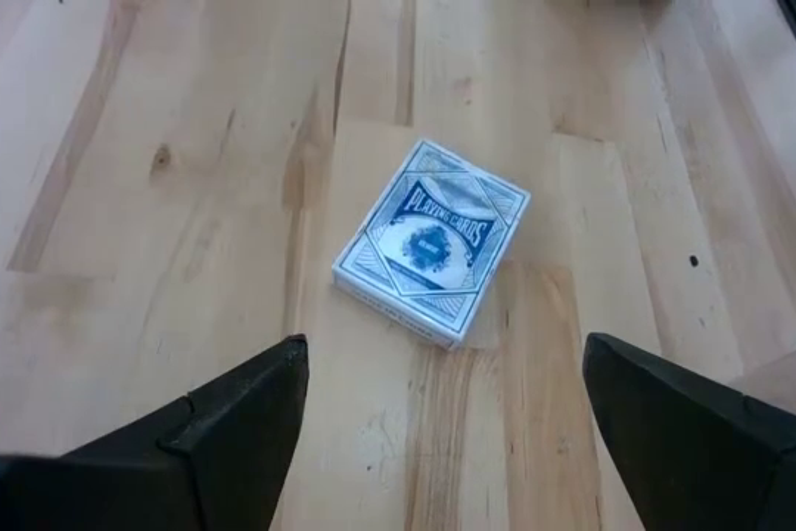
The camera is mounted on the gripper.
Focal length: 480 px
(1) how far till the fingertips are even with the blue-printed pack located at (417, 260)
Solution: 0.11 meters
